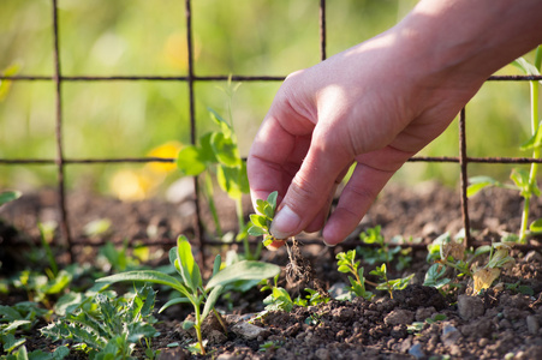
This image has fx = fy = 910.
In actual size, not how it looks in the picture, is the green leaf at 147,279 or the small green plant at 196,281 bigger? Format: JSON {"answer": "small green plant"}
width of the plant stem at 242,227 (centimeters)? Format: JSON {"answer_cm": 0.4}
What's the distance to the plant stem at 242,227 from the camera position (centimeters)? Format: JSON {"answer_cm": 68.9}
